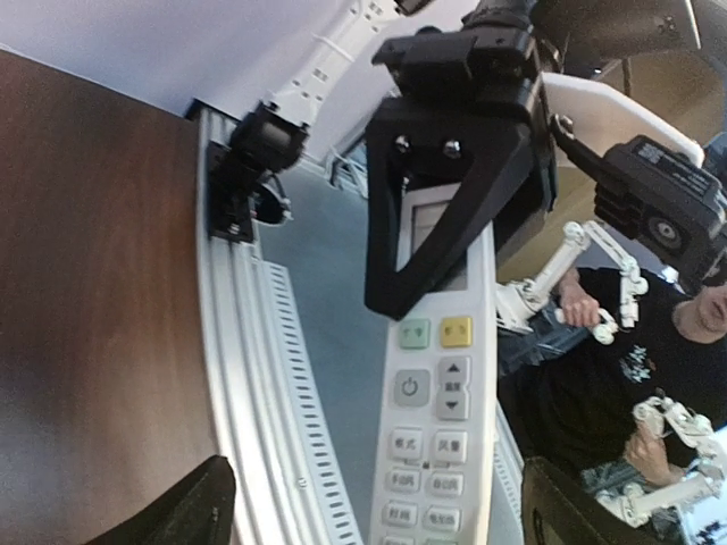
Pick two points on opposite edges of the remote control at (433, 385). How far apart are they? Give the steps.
Real span ~ 3.6 cm
Edge pixels: (383, 381), (496, 390)
Apparent span = sqrt((496 - 383)**2 + (390 - 381)**2) = 113 px
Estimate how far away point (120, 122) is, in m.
0.424
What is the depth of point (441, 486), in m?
0.100
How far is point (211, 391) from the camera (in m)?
0.327
